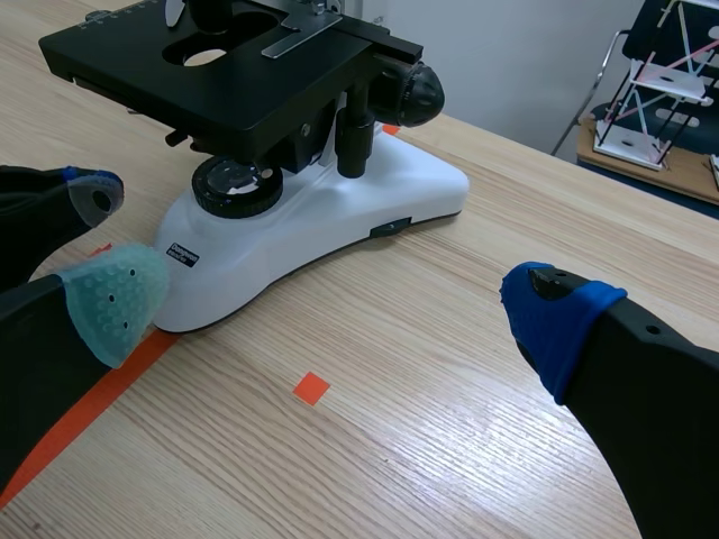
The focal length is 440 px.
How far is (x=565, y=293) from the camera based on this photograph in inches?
3.74

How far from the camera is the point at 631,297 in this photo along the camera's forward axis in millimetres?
396

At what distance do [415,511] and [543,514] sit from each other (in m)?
0.082

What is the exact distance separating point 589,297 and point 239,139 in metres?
0.162

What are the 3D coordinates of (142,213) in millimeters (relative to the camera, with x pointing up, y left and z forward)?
(49, 208, 405)

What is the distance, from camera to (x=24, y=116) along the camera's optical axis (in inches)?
18.93

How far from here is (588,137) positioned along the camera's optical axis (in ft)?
3.529

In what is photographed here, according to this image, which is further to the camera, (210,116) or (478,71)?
(478,71)

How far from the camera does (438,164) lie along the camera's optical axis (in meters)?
0.412

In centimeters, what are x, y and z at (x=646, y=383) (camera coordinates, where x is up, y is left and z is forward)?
(-2.0, -4.8, 7.4)

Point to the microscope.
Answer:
[280,147]

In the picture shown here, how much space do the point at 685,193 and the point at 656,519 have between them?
3.757 ft

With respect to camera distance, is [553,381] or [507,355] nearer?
[553,381]

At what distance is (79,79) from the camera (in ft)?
0.739

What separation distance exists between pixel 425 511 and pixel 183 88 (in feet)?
0.904

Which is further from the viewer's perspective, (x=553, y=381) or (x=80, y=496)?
(x=80, y=496)

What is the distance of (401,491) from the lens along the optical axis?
0.276 metres

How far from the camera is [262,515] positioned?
0.855ft
